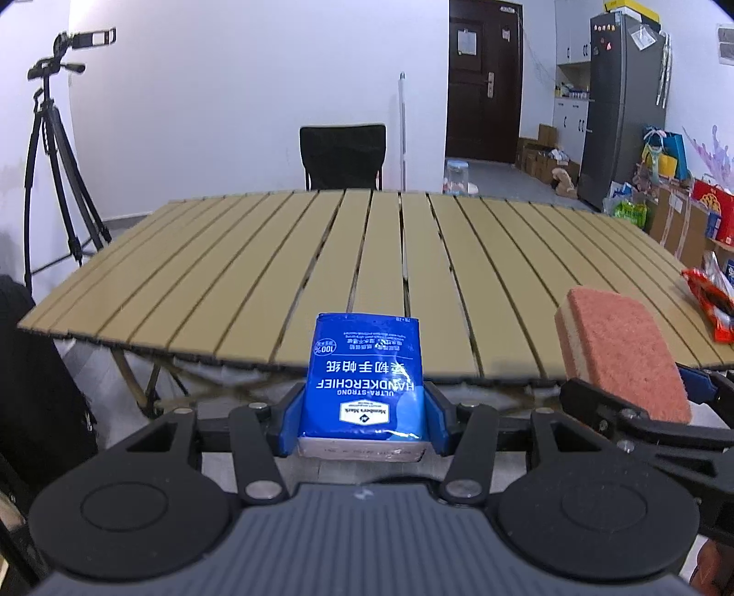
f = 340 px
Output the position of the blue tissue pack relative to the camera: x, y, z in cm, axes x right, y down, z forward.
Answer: (-0.1, 2.8, 14.3)
